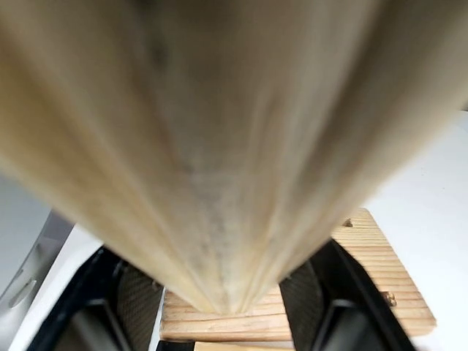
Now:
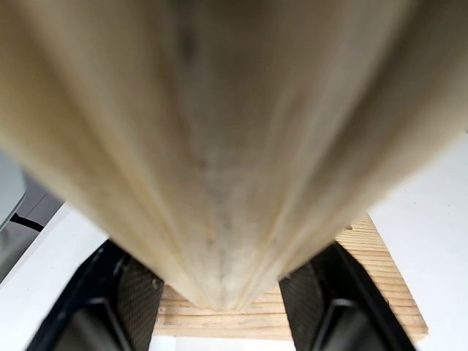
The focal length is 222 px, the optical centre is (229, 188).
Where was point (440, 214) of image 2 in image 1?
[408, 175]
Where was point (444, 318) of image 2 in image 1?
[426, 255]
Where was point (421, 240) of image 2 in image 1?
[396, 198]
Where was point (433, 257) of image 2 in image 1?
[408, 210]
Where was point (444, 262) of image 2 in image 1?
[418, 212]
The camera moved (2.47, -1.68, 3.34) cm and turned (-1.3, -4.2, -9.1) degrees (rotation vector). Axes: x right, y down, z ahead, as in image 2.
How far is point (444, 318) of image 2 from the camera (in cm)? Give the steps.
Same point in image 1: (426, 255)
Lens distortion: too large to triangulate
Depth ≈ 21.1 cm
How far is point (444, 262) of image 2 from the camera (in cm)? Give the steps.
Same point in image 1: (418, 212)
Lens distortion: small
Corrected for the turn = (418, 212) rotated by (1.3, 4.2, 9.1) degrees = (441, 241)
Parallax in y = 241 - 262 = -21 px
Pixels from centre = 241 - 188 = 53 px
Depth = (focal length × move down - pixels from centre × move ahead) / parallax = (222 × (-1.68) - 53 × 3.34) / (-21) = (-372.96 - 177.02) / (-21) = -549.98 / (-21) = 26.2 cm
